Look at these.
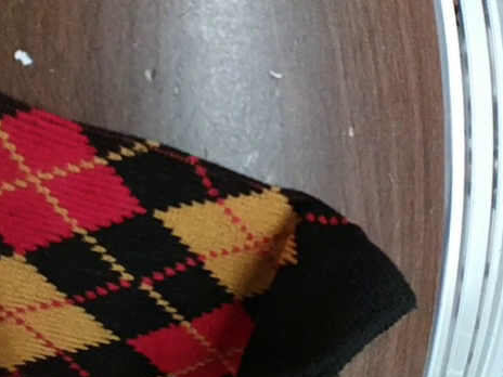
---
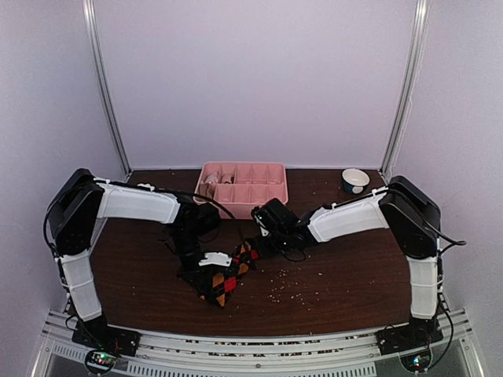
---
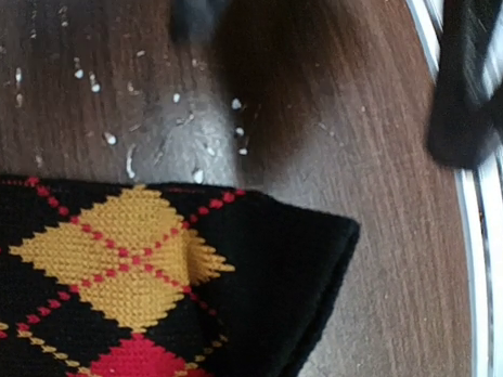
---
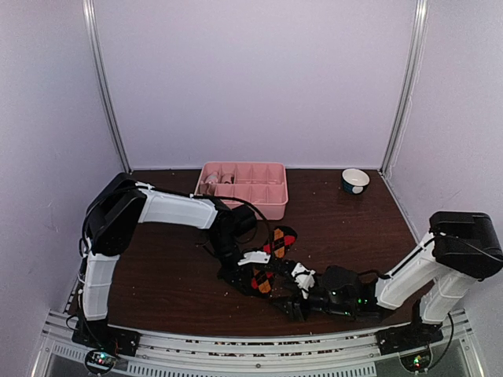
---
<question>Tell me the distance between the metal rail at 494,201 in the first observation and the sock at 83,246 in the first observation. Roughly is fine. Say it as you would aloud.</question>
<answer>Nineteen centimetres</answer>
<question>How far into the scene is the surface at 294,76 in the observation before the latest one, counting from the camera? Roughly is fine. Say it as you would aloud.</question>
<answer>Twelve centimetres</answer>
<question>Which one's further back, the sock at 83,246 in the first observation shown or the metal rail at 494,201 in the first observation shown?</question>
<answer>The metal rail</answer>
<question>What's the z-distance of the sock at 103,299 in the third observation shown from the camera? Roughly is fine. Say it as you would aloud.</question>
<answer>Eight centimetres</answer>
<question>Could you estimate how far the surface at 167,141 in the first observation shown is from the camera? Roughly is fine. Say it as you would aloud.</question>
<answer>Ten centimetres</answer>
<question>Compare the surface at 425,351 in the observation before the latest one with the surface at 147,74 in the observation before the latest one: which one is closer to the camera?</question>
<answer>The surface at 147,74 in the observation before the latest one</answer>
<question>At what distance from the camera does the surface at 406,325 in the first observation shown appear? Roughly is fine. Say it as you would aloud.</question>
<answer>Fifteen centimetres</answer>
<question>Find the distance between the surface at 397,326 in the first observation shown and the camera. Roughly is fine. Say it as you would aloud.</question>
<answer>Fifteen centimetres</answer>
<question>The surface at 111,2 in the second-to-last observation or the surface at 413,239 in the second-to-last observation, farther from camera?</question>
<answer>The surface at 413,239 in the second-to-last observation</answer>
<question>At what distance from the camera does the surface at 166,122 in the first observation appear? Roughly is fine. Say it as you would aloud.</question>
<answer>Nine centimetres</answer>
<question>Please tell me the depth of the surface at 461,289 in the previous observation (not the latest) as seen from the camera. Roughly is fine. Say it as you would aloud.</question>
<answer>Fifteen centimetres</answer>
